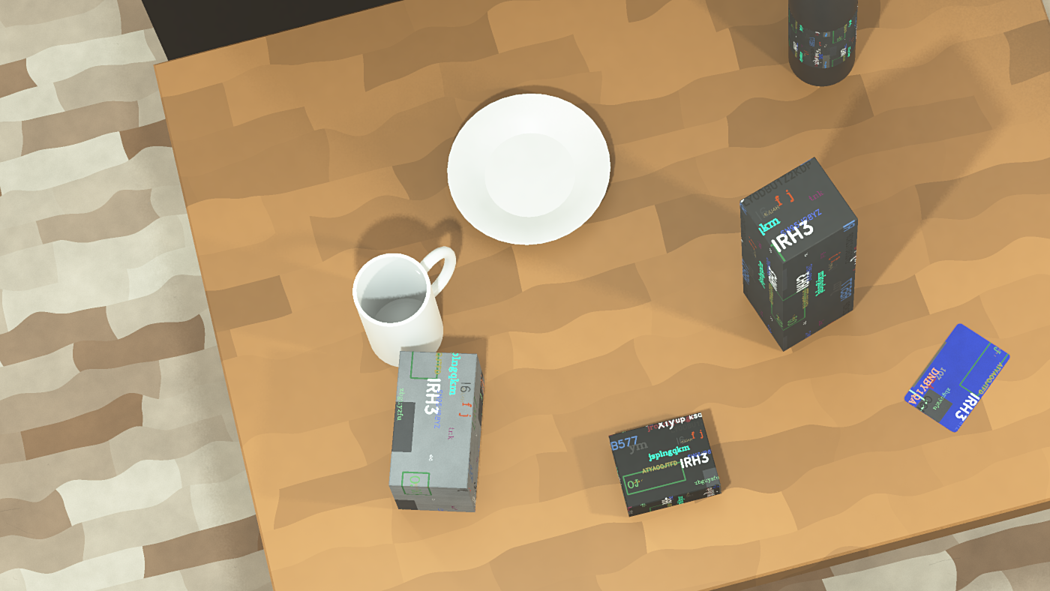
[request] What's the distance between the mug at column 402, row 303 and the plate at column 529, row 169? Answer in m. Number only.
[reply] 0.17
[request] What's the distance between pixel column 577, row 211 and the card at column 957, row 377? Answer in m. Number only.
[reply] 0.36
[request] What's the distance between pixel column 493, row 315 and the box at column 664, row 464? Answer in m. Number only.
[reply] 0.21
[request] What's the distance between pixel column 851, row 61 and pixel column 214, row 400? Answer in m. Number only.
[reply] 1.01
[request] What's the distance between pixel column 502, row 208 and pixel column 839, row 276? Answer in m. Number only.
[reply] 0.33
